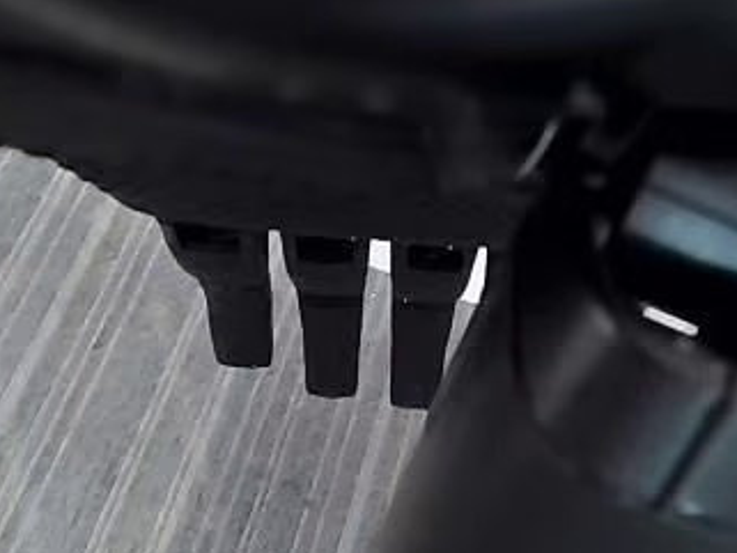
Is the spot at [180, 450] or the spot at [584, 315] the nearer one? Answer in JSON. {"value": "spot at [584, 315]"}
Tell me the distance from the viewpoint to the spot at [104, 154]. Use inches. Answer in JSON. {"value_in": 2.7}
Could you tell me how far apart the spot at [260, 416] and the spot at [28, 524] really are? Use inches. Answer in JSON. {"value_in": 8.6}
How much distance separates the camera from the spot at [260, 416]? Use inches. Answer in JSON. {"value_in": 27.4}
